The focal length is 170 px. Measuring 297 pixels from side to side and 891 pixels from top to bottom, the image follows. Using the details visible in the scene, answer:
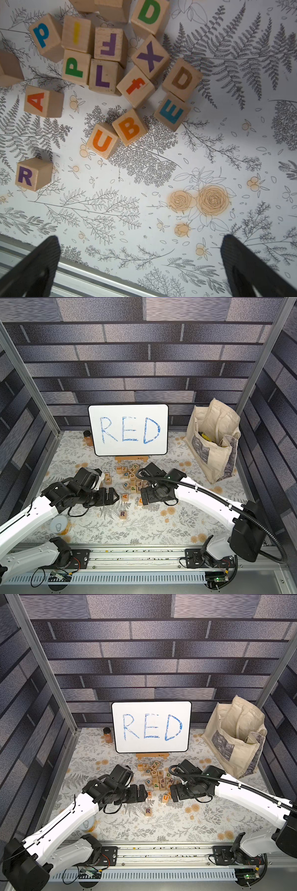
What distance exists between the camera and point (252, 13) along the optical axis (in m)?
0.184

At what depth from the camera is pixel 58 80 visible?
0.679ft

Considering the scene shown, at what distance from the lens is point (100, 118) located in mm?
211

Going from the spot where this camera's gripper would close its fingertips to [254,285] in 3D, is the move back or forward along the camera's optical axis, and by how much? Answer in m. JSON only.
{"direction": "back", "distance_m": 0.021}

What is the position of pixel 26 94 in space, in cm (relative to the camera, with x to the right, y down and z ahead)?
(-14.0, -5.7, 18.2)

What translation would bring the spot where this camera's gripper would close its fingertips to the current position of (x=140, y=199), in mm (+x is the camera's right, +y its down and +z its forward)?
(-6, 13, 131)

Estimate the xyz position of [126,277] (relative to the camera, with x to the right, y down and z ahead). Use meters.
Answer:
(-0.033, 0.181, 0.246)

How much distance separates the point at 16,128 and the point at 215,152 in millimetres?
267

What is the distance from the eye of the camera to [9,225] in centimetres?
24.6

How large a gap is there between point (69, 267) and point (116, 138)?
21.5 cm

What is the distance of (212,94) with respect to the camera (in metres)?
0.199

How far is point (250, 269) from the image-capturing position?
0.250 feet

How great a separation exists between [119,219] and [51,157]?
0.125m

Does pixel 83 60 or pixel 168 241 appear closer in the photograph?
pixel 83 60

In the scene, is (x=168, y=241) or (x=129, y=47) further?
(x=168, y=241)

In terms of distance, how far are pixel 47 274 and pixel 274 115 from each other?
0.246 meters

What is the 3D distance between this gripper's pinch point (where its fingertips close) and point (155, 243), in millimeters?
158

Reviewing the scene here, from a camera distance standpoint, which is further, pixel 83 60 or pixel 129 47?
pixel 129 47

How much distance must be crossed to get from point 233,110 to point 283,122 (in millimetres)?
56

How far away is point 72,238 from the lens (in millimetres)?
242

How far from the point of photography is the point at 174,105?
17.4 centimetres

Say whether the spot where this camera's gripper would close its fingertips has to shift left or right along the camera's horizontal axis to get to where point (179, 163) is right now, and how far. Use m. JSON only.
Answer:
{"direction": "right", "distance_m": 0.044}

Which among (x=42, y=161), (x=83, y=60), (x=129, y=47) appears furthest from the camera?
(x=42, y=161)

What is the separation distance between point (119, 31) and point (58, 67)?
93 millimetres

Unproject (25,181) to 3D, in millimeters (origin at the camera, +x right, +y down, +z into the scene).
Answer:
(-156, 38, 199)

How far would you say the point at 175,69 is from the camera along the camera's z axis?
16.9 centimetres

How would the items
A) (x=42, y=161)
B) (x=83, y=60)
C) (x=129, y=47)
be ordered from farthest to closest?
1. (x=42, y=161)
2. (x=129, y=47)
3. (x=83, y=60)
